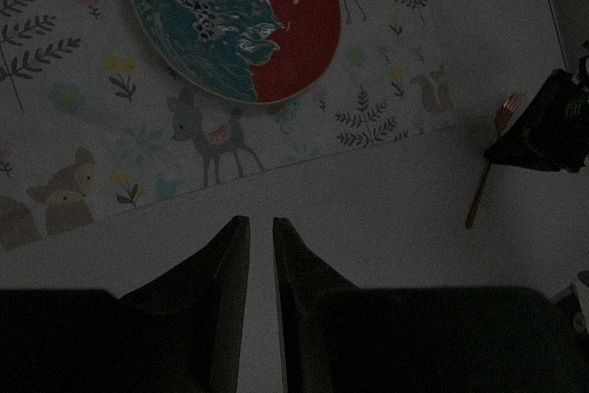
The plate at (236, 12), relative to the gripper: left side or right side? left
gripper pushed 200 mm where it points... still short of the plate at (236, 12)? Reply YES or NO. YES
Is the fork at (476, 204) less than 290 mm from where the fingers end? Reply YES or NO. NO
